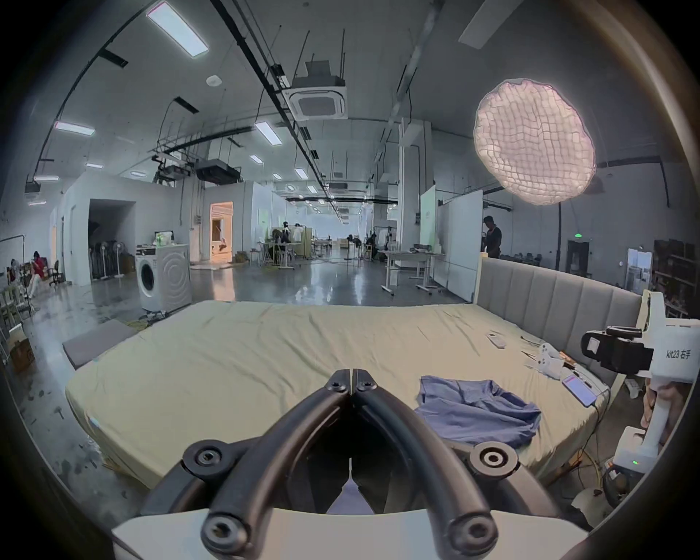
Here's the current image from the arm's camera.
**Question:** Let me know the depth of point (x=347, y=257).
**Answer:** Maybe 7.71 metres.

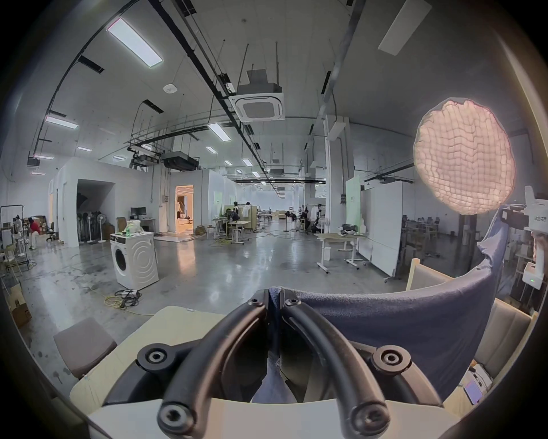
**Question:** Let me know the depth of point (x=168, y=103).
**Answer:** Maybe 4.15 metres.

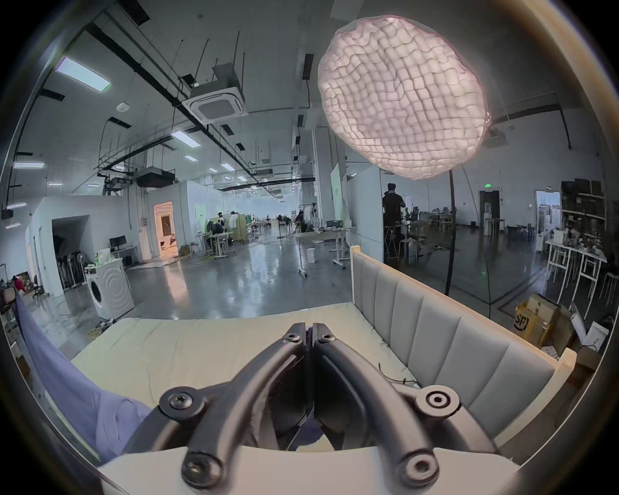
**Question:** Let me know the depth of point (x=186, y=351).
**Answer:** Maybe 0.74 metres.

